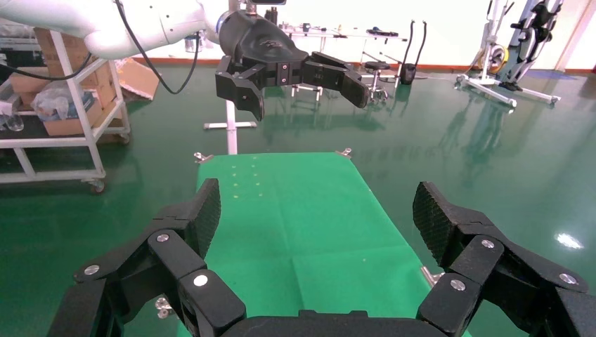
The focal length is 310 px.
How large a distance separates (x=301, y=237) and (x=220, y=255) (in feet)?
0.803

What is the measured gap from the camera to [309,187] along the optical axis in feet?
3.784

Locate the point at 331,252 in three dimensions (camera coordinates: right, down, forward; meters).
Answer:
(0.090, 0.233, 0.884)

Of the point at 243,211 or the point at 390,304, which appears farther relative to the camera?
the point at 243,211

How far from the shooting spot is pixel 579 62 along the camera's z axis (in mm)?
4126

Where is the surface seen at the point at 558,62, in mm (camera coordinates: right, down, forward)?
(3527, -1491, 4145)

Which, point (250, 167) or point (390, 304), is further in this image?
point (250, 167)

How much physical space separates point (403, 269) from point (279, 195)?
1.613 ft

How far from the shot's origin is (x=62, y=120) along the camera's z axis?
155.2cm

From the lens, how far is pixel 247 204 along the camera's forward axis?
1075 millimetres

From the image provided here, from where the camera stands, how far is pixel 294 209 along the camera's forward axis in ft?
3.442

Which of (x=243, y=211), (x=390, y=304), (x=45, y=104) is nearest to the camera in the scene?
(x=390, y=304)

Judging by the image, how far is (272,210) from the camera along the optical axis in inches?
41.02

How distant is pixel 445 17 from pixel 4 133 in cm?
410.5

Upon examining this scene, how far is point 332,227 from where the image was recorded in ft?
3.186

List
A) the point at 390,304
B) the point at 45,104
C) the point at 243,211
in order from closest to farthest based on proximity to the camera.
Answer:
1. the point at 390,304
2. the point at 243,211
3. the point at 45,104

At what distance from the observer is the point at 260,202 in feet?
3.553

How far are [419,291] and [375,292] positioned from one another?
4.47 inches

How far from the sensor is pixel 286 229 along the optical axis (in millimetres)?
965

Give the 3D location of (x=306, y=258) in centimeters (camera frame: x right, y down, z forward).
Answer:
(1.9, 24.4, 86.8)

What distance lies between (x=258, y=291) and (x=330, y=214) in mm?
359

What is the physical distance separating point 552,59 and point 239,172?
16.204 ft

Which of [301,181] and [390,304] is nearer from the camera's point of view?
[390,304]
